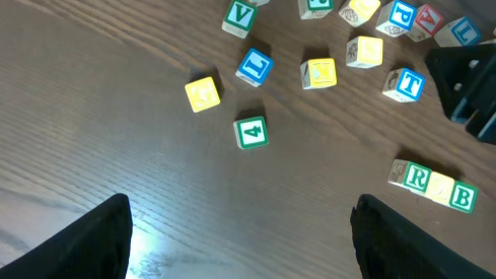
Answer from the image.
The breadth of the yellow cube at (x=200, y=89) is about 31mm.
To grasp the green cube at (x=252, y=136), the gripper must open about 32mm.
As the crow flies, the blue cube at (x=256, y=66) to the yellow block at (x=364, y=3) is 149mm.
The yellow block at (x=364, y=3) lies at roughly 380mm from the camera.
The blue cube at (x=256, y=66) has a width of 31mm.
